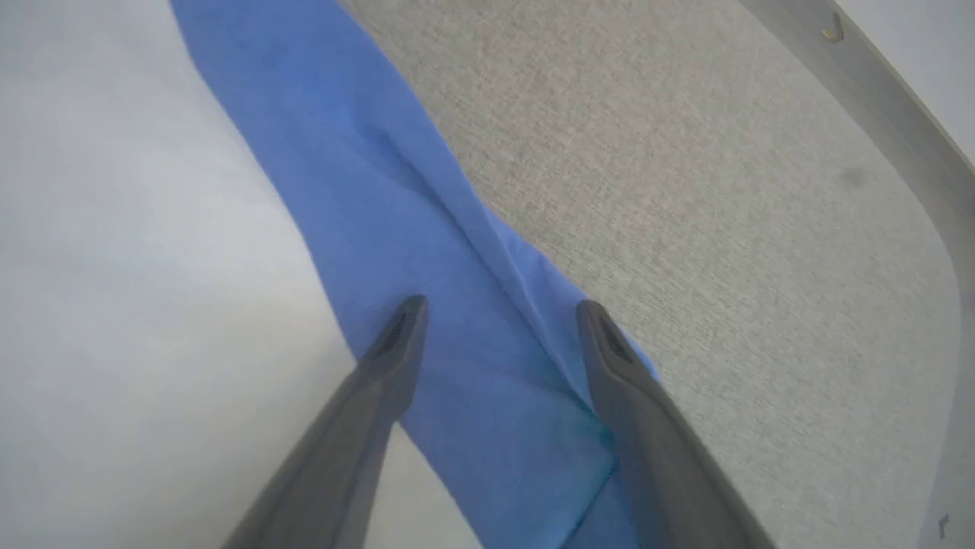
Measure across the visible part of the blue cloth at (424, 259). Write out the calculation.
Physical size ≈ 4.9 cm
Opposite edges: (337, 319), (492, 214)
Size in pixels = √((492 − 337)² + (319 − 214)²) = 187 px
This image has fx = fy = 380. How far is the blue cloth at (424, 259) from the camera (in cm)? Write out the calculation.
Distance from the camera = focal length × physical size / size in pixels = 380 × 4.9 / 187 = 10.0 cm
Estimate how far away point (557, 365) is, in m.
0.109
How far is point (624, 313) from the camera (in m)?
0.130
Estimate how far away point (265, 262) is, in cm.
9.1
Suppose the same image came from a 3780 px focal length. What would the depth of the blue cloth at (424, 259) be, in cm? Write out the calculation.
Distance from the camera = focal length × physical size / size in pixels = 3780 × 4.9 / 187 = 99.0 cm
